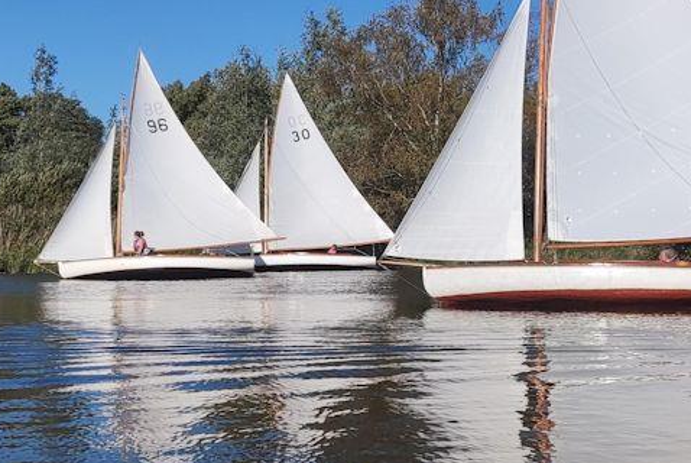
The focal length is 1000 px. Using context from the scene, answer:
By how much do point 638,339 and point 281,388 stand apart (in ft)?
25.0

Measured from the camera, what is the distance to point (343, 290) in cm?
3348

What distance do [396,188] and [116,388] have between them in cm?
4796

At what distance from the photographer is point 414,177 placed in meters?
56.5

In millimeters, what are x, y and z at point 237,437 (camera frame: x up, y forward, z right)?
(-1801, 8924, -941)

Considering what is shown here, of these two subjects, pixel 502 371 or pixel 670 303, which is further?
pixel 670 303

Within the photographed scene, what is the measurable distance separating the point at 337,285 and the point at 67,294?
9909mm

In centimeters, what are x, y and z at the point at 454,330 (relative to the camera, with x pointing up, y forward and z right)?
(-182, 1856, 202)

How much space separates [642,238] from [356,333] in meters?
9.01

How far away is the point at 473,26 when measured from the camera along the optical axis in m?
57.2

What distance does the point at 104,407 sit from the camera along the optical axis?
34.5 feet

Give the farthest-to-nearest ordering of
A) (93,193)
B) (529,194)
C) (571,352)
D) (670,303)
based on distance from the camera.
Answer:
1. (529,194)
2. (93,193)
3. (670,303)
4. (571,352)

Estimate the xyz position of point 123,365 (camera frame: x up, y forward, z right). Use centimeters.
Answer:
(-182, 1388, -302)

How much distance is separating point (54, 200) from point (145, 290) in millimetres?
22454

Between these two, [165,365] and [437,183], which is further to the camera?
[437,183]

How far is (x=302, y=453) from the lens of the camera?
832 cm

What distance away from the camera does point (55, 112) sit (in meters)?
72.9

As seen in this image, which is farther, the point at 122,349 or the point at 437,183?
the point at 437,183

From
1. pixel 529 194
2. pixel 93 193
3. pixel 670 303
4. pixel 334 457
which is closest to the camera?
pixel 334 457

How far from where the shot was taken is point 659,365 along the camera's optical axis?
13531 mm

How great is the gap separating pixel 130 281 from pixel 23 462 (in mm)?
31965

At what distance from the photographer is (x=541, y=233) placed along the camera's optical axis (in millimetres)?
24505

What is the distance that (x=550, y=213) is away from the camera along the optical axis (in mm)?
24255
